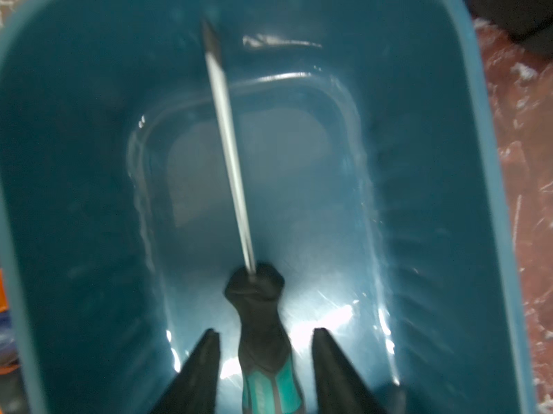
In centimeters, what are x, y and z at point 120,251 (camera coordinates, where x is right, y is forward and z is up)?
(-8.0, 11.6, -2.2)

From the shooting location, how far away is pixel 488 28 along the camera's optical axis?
148 millimetres

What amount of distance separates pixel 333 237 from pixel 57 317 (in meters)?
0.130

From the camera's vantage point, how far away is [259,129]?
5.34 inches

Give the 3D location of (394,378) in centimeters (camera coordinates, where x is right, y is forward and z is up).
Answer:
(7.1, 14.5, -9.8)

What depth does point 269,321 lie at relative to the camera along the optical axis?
0.383 feet

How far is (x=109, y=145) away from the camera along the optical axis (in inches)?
4.54

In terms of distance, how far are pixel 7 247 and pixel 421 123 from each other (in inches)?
6.13

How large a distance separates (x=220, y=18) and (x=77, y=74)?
0.061 metres

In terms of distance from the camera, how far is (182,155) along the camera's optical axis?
0.132 metres

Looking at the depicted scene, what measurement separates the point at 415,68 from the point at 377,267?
97 millimetres

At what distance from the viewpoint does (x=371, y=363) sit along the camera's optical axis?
0.145m

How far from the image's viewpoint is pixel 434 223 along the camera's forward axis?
0.103m

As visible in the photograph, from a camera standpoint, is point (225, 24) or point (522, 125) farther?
point (522, 125)

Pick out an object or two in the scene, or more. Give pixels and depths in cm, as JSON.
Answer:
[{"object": "screwdriver", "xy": [232, 171], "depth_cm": 12.9}, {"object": "teal storage box", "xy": [77, 179], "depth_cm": 9.8}]

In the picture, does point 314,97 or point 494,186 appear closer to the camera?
point 494,186

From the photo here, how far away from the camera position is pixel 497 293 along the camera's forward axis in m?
0.084

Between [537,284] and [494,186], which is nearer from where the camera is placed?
[494,186]
